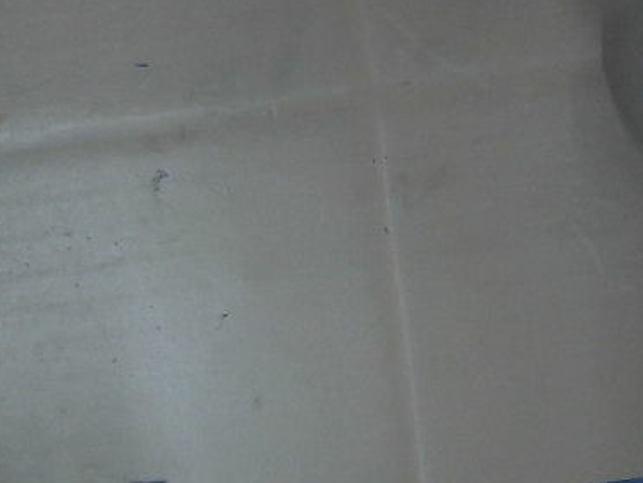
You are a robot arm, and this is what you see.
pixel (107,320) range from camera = 44 centimeters.
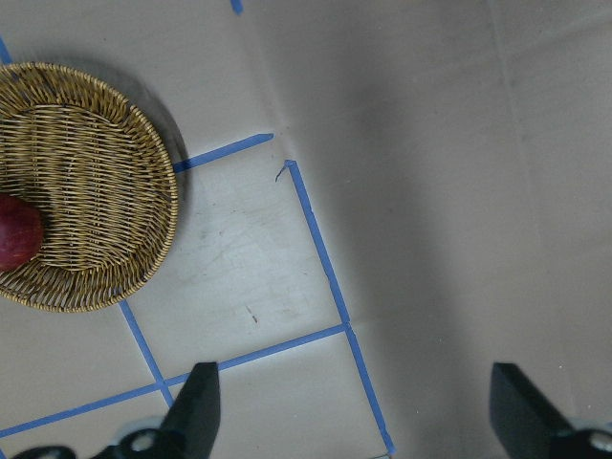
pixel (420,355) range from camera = 53 centimeters.
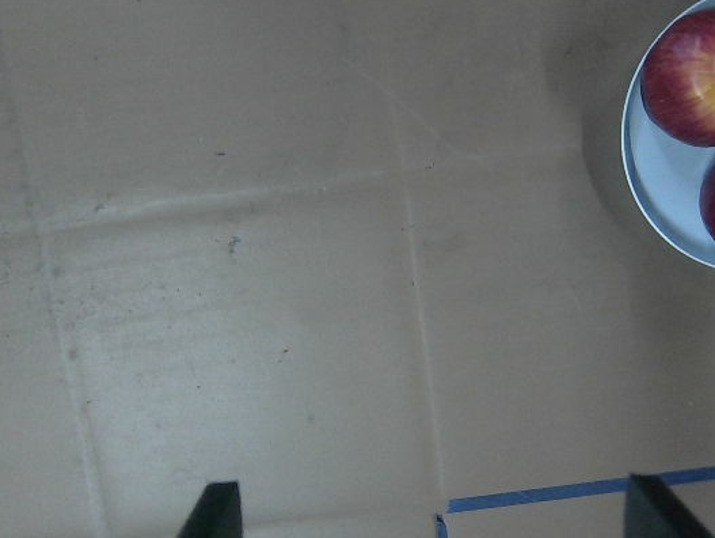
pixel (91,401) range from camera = 45 centimeters.
